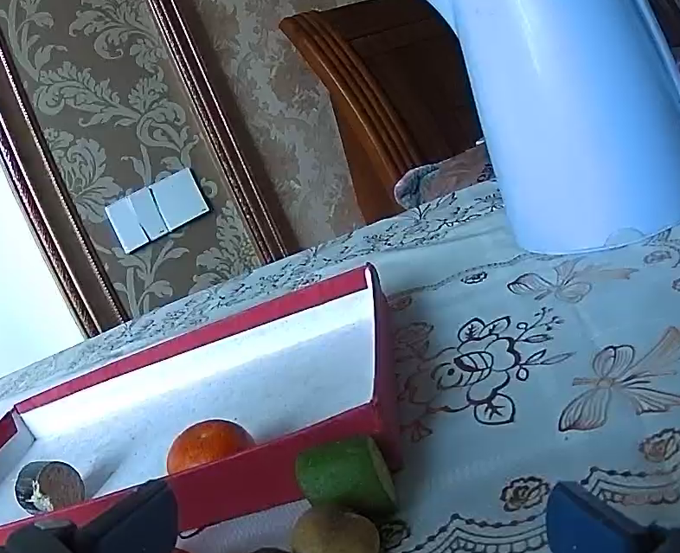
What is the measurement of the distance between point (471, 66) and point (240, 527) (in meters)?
0.33

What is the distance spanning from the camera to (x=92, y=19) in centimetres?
104.3

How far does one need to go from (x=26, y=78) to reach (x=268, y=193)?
0.53m

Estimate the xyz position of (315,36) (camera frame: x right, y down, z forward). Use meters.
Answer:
(-0.054, -0.505, 1.292)

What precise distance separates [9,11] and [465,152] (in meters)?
0.94

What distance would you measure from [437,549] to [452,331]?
7.08 inches

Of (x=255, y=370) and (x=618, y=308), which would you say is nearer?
(x=618, y=308)

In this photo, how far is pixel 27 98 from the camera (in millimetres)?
976

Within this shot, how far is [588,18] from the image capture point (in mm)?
363

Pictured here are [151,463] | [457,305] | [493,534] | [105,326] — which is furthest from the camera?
[105,326]

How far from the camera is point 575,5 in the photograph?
1.186 ft

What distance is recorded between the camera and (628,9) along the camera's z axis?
14.44 inches

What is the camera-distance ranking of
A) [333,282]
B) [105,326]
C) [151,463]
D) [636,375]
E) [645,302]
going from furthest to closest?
[105,326] > [333,282] > [151,463] > [645,302] > [636,375]

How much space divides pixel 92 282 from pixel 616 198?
880mm

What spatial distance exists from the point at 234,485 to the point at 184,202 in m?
0.93

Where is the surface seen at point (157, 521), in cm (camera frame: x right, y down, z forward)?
(-3.7, 4.8, 11.7)

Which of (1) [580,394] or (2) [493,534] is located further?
(1) [580,394]

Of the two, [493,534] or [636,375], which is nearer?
[493,534]

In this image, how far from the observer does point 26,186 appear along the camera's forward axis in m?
0.97

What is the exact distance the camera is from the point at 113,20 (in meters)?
1.07

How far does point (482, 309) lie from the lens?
0.38m

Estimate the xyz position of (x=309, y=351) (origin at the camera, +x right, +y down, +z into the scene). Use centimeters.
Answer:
(-2.0, 4.9, 41.7)

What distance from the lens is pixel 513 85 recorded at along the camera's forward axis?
401 millimetres
